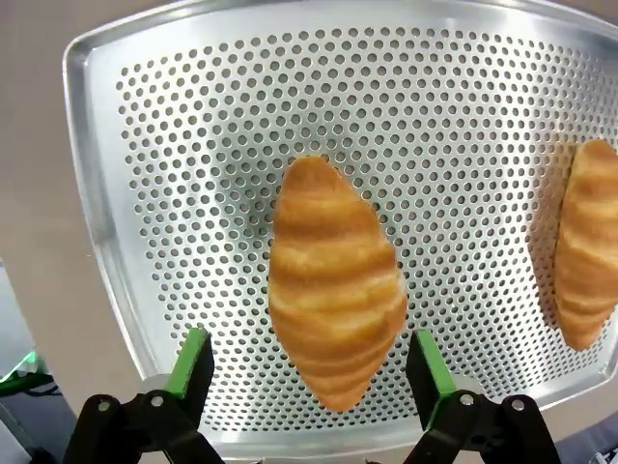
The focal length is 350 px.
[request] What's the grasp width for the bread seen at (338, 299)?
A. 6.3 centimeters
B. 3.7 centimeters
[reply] A. 6.3 centimeters
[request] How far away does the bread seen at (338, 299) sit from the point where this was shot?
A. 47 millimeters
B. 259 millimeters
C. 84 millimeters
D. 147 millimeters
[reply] D. 147 millimeters
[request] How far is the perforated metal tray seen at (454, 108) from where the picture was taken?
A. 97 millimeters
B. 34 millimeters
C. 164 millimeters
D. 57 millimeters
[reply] C. 164 millimeters
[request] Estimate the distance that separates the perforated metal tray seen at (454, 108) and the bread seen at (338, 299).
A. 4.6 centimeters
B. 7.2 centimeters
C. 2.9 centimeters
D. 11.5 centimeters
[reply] D. 11.5 centimeters
